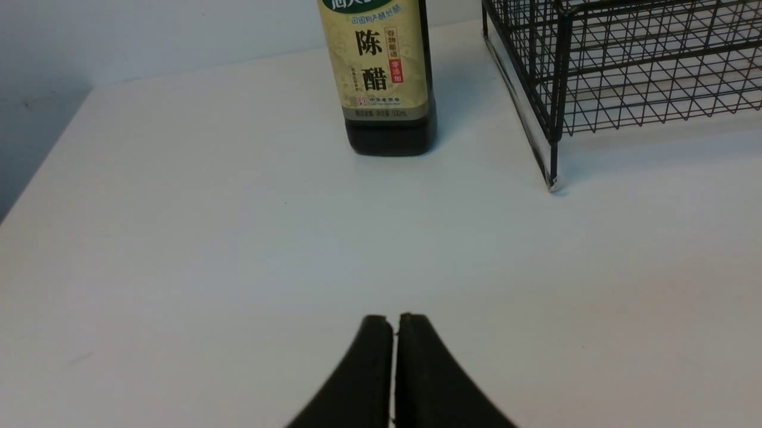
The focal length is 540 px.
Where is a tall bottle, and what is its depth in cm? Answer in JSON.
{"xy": [377, 28], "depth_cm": 30.8}
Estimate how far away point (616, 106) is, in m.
0.361
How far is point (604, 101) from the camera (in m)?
0.387
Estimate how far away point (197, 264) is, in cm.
33.4
